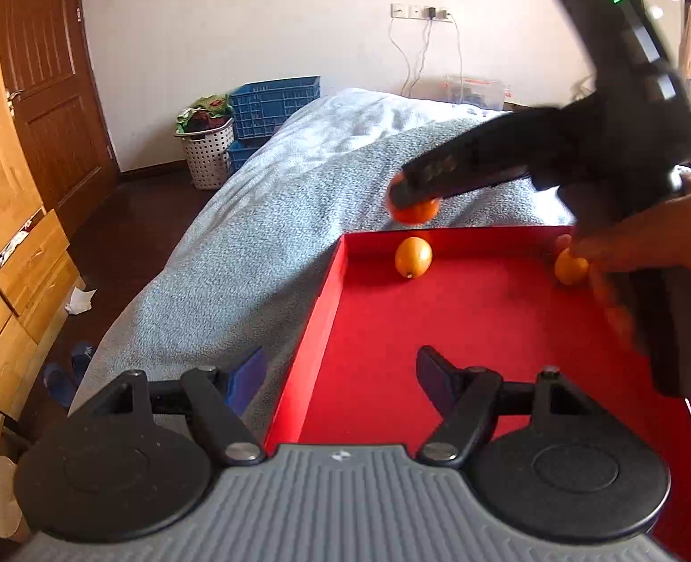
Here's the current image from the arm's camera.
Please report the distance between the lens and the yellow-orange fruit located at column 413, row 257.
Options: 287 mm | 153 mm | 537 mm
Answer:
287 mm
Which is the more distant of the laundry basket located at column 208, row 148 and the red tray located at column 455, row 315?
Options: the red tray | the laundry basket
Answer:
the laundry basket
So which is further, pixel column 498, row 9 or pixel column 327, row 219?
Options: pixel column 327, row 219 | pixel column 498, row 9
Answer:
pixel column 498, row 9
